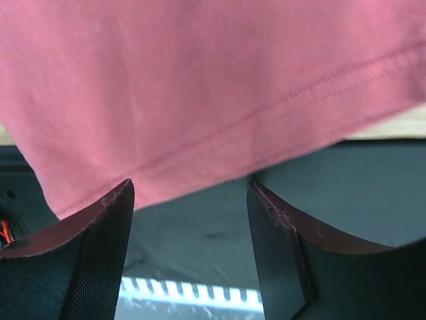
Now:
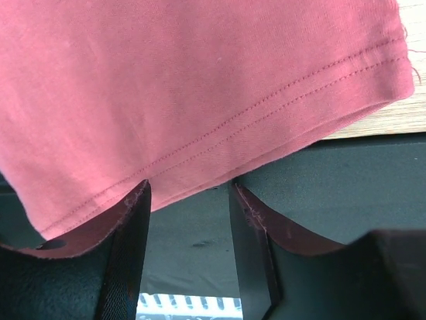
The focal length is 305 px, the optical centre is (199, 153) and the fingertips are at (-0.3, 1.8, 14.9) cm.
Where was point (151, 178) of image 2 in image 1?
[170, 167]
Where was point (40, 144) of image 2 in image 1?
[62, 126]
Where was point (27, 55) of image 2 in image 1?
[56, 36]
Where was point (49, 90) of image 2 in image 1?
[75, 72]
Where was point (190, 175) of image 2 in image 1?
[210, 166]
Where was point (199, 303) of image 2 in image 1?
[206, 293]
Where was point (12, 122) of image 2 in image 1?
[35, 103]
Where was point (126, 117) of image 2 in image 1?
[151, 104]
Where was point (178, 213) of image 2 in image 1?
[193, 203]
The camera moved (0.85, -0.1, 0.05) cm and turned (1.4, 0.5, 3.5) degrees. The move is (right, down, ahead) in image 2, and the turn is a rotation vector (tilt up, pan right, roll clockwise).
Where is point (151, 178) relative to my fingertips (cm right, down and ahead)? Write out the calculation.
Same point in image 1: (170, 167)
Lens distortion: small
Corrected for the turn = (170, 167) rotated by (-1.4, -0.5, -3.5) degrees = (168, 176)
Shift in x = 168 - 151 = 17 px
Pixels from centre = 168 - 199 = -31 px
Depth = (focal length * move right - pixels from centre * move ahead) / shift = (305 * 0.85 - (-31) * 0.05) / 17 = (259.25 - (-1.55)) / 17 = 260.8 / 17 = 15.3 cm
Right of the camera = (x - centre x) * depth / focal length = (151 - 199) * 15.3 / 305 = -2.4 cm
Down from the camera = (y - centre y) * depth / focal length = (178 - 153) * 15.3 / 305 = 1.3 cm
From the fingertips = (right, down, depth) - fingertips = (-2.4, 1.3, 15.3) - (-0.3, 1.8, 14.9) = (-2.1, -0.5, 0.4) cm
If I closed now, would that point be between the fingertips? maybe
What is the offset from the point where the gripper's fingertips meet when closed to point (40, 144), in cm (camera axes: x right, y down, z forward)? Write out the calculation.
Same point in image 1: (62, 126)
Lens distortion: small
Corrected for the turn = (62, 126) rotated by (-1.4, -0.5, -3.5) degrees = (58, 142)
Shift in x = 58 - 40 = 18 px
Pixels from centre = 58 - 199 = -141 px
Depth = (focal length * move right - pixels from centre * move ahead) / shift = (305 * 0.85 - (-141) * 0.05) / 18 = (259.25 - (-7.05)) / 18 = 266.3 / 18 = 14.8 cm
Right of the camera = (x - centre x) * depth / focal length = (40 - 199) * 14.8 / 305 = -7.7 cm
Down from the camera = (y - centre y) * depth / focal length = (144 - 153) * 14.8 / 305 = -0.4 cm
From the fingertips = (right, down, depth) - fingertips = (-7.7, -0.4, 14.8) - (-0.3, 1.8, 14.9) = (-7.4, -2.2, -0.1) cm
If I closed now, would that point be between the fingertips? no
